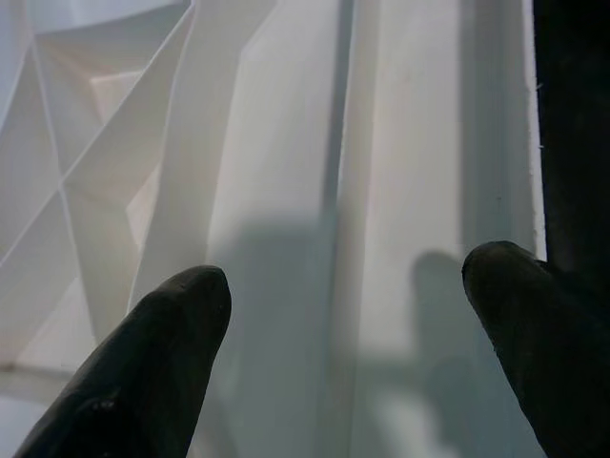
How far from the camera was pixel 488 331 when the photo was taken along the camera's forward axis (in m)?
0.09

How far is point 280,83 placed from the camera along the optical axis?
0.597 ft

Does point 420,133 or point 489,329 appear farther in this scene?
point 420,133

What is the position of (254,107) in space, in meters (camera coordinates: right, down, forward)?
(-0.026, -0.058, 0.183)

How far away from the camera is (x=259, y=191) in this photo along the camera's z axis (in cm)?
18.1

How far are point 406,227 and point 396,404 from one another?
0.197 ft

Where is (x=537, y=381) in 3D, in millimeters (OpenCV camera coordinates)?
(42, 28, 71)

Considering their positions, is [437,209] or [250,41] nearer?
[437,209]

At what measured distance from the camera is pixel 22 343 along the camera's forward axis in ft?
0.61

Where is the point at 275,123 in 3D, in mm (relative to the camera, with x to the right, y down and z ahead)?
(-16, -50, 181)

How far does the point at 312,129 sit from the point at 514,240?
3.88 inches

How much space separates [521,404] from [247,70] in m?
0.18

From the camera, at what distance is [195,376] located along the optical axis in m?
0.08

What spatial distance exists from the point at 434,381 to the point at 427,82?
0.11 meters

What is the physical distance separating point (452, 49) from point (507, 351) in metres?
0.13

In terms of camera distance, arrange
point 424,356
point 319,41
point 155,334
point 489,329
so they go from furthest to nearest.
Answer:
point 319,41
point 424,356
point 489,329
point 155,334

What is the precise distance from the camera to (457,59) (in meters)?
0.15

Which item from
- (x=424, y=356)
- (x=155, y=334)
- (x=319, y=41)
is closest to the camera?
(x=155, y=334)

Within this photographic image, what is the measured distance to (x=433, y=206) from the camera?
14.2 cm

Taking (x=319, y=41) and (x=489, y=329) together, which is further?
(x=319, y=41)

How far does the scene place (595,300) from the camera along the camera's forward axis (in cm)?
6.6

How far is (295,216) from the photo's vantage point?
0.551 ft

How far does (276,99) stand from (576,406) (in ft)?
0.53
